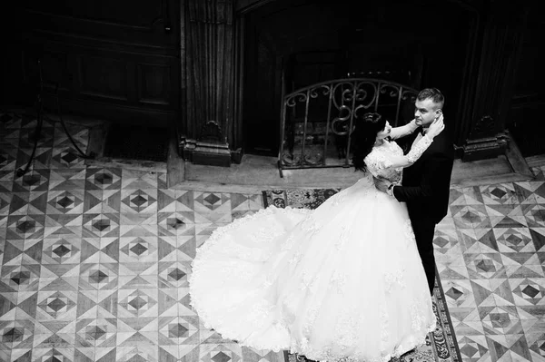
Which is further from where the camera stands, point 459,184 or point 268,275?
point 459,184

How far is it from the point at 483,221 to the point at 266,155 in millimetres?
1772

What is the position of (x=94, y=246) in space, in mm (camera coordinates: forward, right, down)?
(6621, -1233, 454)

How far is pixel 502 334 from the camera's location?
20.0 ft

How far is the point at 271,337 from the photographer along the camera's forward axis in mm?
5789

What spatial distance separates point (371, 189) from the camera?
5668mm

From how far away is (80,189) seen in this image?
7.11m

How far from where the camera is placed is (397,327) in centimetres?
566

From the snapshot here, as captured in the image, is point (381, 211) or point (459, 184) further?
point (459, 184)

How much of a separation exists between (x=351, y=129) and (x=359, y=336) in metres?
2.21

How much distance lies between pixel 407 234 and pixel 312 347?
2.86ft

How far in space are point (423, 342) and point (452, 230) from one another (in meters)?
1.25

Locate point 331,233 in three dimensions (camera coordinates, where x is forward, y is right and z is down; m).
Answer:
(5.68, 0.35, 0.31)

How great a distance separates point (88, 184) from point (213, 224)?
1044mm

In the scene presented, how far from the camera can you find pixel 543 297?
6.38 metres

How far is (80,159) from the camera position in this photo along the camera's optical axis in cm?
740

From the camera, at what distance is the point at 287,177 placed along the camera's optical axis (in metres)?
7.38

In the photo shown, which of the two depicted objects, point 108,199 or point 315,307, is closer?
point 315,307

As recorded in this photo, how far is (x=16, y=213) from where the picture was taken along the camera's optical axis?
687 cm

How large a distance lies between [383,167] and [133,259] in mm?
2009

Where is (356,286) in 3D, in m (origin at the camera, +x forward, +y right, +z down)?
(5.55, 0.49, 0.61)
